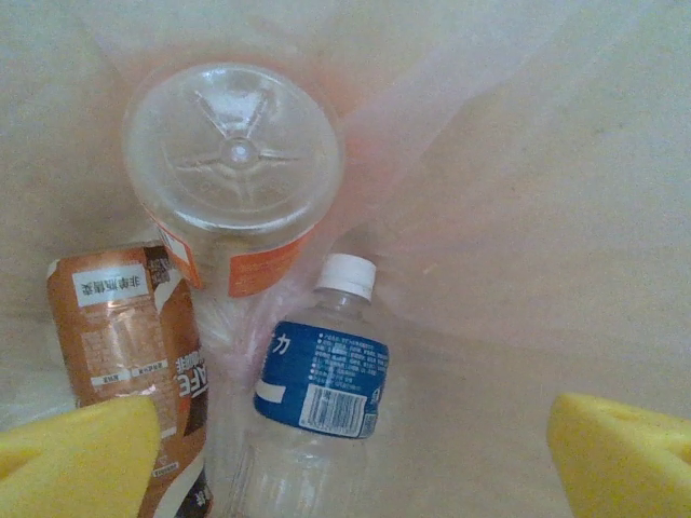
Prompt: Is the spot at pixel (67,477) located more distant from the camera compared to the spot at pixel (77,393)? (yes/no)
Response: no

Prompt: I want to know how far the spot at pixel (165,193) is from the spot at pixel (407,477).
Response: 20.0 centimeters

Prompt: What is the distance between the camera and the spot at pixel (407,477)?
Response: 23.0 centimeters

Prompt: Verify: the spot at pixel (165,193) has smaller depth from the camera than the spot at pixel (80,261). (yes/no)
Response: yes

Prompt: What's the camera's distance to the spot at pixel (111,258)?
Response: 18.1 centimeters

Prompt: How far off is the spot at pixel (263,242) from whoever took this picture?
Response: 11.3 centimeters

